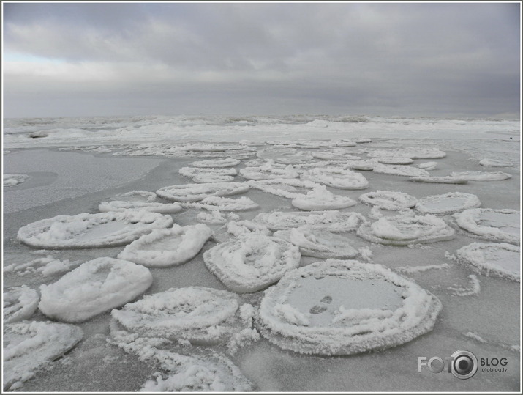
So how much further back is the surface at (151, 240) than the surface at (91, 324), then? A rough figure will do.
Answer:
1.5 m
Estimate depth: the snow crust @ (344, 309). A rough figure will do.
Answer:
3.2 m
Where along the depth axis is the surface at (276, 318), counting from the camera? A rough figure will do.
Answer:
3.1 m
